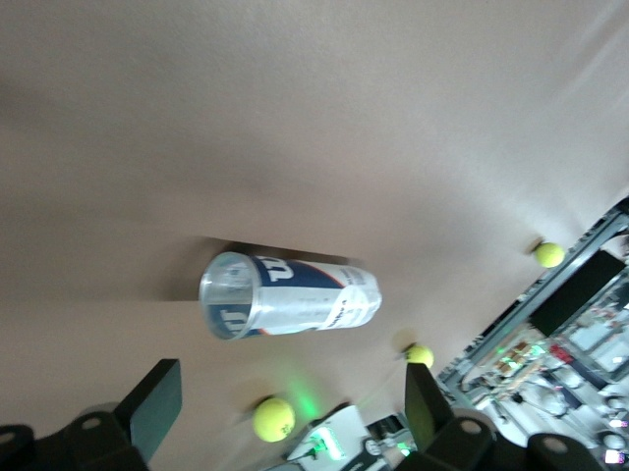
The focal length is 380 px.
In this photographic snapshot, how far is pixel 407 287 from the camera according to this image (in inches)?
26.53

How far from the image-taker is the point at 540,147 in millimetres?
600

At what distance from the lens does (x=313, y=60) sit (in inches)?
10.61

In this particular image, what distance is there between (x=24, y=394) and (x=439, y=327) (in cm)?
89.4

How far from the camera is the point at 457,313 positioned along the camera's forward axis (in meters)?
1.012

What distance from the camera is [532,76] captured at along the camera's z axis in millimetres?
447

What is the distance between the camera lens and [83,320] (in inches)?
12.02

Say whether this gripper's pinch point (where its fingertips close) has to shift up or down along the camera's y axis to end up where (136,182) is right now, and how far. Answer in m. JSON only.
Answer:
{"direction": "up", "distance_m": 0.101}

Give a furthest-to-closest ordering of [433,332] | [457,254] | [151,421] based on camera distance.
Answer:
[433,332] > [457,254] > [151,421]

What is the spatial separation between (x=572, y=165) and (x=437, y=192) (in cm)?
43.7

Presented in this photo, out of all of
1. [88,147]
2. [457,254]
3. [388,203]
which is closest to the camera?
[88,147]

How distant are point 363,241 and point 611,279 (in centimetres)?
176.1

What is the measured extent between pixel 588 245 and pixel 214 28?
1978 mm

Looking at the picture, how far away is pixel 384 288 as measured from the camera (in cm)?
61.9

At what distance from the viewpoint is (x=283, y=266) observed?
1.157 feet

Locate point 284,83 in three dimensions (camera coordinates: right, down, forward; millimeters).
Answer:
(-23, -110, 268)

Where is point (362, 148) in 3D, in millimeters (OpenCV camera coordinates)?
(42, -87, 362)

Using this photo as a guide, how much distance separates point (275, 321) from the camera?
13.18 inches

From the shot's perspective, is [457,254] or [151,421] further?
[457,254]

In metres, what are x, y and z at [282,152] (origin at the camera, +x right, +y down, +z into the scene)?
(-0.028, -0.071, 0.310)

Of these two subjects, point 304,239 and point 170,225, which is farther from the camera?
point 304,239

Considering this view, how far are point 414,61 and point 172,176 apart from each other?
222mm

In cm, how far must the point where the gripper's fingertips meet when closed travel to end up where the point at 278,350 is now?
39.6

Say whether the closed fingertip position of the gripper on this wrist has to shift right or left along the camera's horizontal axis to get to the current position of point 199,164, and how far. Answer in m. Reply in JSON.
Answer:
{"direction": "left", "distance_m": 0.075}

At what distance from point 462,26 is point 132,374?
1.498 ft

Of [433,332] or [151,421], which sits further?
[433,332]

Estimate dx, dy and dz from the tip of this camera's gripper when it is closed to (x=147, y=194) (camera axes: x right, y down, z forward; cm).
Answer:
(-10.8, -9.4, 10.1)
